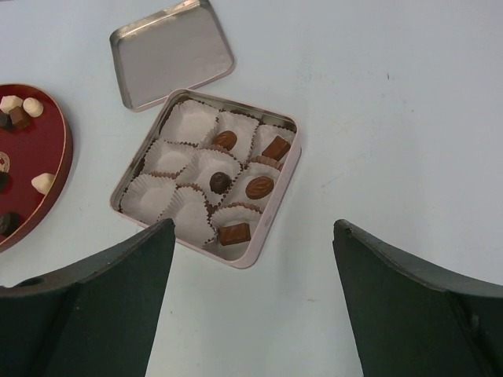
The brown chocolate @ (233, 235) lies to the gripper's left.
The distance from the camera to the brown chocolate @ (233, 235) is 0.35 m.
